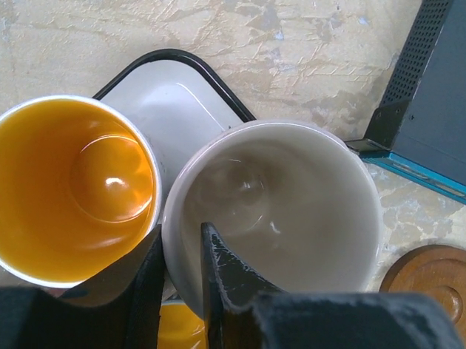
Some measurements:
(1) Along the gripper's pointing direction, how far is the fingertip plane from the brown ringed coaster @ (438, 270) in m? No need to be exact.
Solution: 0.04 m
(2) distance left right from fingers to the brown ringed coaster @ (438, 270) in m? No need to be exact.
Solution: 0.21 m to the right
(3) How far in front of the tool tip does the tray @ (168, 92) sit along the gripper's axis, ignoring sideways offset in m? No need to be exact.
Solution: 0.14 m
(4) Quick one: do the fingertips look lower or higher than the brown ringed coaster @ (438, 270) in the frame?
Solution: higher
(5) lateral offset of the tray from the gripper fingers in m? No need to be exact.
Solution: 0.02 m to the left
